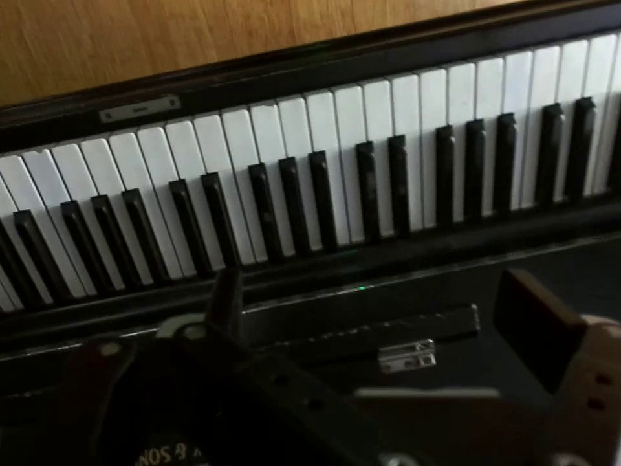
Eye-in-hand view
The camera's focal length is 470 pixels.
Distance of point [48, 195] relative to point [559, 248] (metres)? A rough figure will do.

0.46

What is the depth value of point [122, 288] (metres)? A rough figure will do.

0.44

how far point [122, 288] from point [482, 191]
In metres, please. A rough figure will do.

0.35

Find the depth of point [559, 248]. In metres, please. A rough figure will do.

0.46

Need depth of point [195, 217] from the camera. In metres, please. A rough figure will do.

0.42

